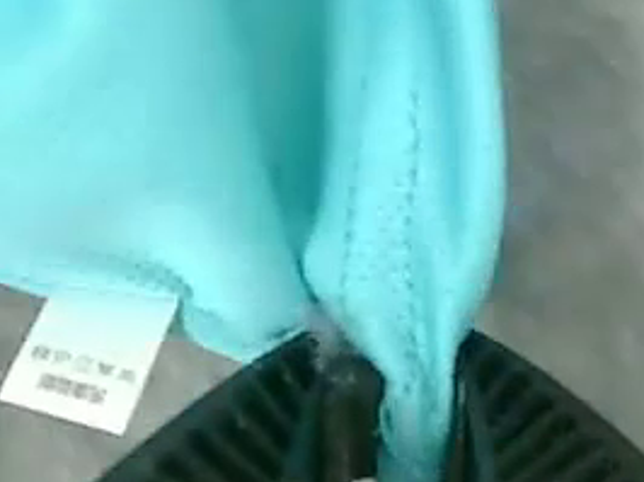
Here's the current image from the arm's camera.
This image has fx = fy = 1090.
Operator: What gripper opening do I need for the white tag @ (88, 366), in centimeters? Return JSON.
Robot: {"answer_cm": 1.8}
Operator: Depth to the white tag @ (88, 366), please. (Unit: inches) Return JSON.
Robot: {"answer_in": 6.1}
